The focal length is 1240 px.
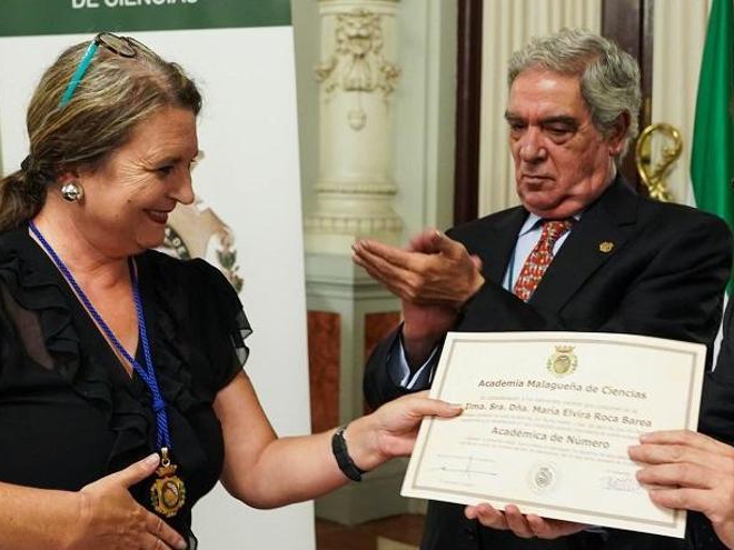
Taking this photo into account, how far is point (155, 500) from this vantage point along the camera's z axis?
2.20 metres

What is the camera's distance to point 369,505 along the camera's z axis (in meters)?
6.05

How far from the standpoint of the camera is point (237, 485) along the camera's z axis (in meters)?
2.52

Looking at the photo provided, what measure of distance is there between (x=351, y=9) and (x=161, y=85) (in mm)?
3817

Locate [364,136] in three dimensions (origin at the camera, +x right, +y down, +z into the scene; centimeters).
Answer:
(-1, -68, 605)

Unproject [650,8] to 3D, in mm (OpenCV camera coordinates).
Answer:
(1180, -1113, 5127)

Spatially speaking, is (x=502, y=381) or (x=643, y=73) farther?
(x=643, y=73)

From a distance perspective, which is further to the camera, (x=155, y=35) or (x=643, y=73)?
(x=643, y=73)

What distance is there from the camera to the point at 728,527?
1.88m

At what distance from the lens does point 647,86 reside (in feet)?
16.7

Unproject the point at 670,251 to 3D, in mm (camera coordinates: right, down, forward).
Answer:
(646, -50, 2620)

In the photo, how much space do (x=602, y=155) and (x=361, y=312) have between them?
3.25 m

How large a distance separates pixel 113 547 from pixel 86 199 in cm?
62

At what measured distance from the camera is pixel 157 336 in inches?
92.3

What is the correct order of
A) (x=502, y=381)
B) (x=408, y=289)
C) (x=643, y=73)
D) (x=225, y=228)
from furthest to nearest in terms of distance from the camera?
(x=643, y=73)
(x=225, y=228)
(x=408, y=289)
(x=502, y=381)

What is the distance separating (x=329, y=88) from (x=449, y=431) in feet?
13.6

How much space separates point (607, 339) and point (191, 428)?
786mm

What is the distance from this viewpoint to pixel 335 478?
97.2 inches

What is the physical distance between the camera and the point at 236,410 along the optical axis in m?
2.48

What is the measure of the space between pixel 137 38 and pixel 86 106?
1.62 meters

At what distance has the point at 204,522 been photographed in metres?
3.62

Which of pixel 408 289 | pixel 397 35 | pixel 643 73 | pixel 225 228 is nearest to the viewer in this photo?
pixel 408 289

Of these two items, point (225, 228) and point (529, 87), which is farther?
point (225, 228)
